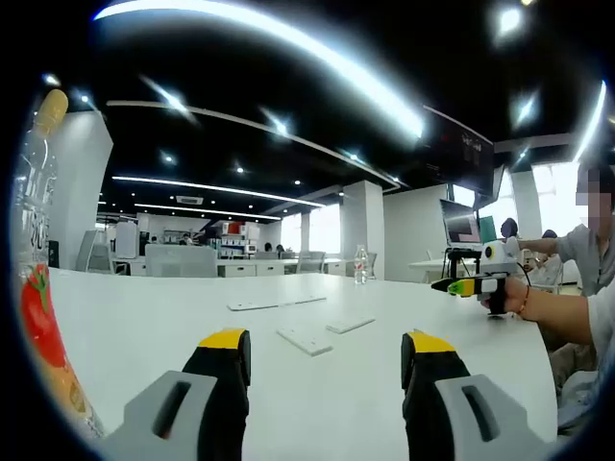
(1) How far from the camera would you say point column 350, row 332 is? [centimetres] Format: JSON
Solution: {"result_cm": 33.6}
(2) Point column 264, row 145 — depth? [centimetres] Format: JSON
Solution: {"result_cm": 327.1}
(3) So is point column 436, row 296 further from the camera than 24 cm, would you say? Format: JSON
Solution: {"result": true}
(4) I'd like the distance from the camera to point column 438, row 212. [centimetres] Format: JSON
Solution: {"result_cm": 425.7}
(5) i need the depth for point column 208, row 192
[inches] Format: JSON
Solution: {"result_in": 197.9}
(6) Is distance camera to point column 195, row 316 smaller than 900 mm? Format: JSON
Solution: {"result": true}
